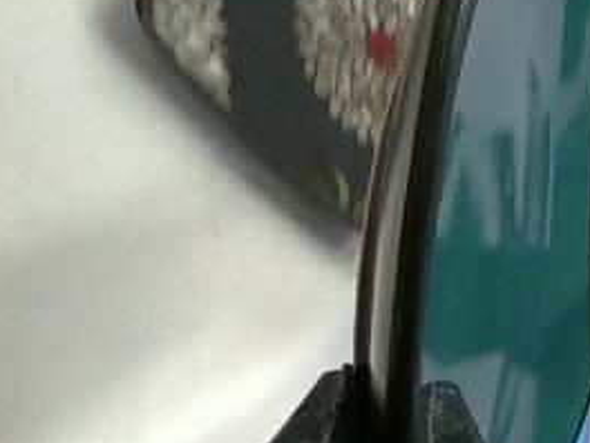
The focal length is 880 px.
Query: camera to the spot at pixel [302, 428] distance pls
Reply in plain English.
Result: Close to 11.6 cm.
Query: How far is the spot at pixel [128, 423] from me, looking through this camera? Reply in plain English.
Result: About 40.0 cm from the camera.
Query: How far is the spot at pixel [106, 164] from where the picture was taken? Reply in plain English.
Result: Its depth is about 42.8 cm.
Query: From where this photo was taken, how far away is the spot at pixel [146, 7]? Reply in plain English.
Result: The depth is 43.0 cm.
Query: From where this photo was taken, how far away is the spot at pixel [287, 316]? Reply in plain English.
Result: The camera is 47.3 cm from the spot at pixel [287, 316].
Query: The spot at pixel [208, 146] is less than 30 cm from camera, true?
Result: no
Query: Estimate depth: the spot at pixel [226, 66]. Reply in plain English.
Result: It's 47.7 cm away.
